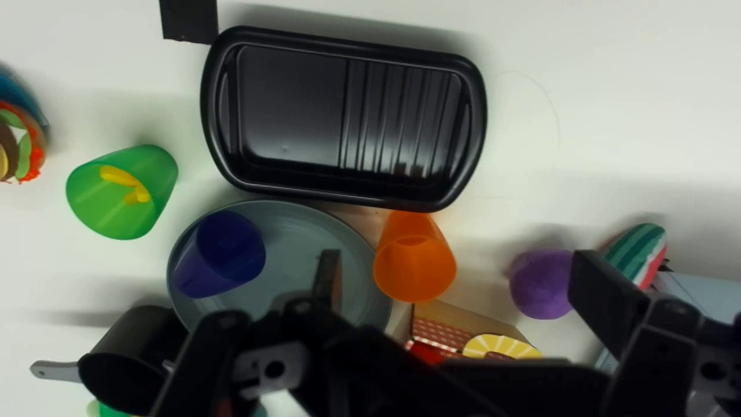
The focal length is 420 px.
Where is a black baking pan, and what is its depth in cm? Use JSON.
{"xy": [342, 116], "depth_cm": 40.7}
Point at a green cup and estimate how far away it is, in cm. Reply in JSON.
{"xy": [121, 191], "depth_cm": 42.2}
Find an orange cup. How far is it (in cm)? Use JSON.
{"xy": [413, 261], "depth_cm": 45.8}
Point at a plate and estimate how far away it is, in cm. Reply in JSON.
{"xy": [294, 237], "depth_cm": 47.4}
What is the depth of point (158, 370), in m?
0.46
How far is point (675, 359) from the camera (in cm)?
8.7
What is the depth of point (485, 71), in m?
0.38
